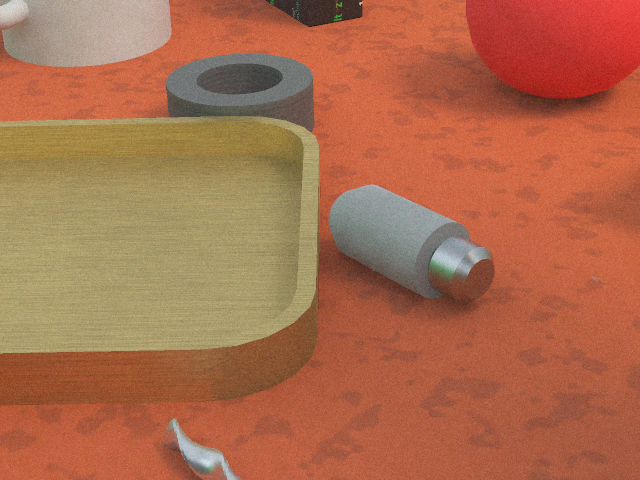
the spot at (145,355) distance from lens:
30.1 centimeters.
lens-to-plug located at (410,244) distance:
33.8 centimeters.
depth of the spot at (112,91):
49.9 centimeters.
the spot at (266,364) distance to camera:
30.8 centimeters.
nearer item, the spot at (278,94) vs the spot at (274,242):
The spot at (274,242).
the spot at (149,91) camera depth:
49.8 centimeters.
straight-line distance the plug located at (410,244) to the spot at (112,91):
20.3 centimeters.
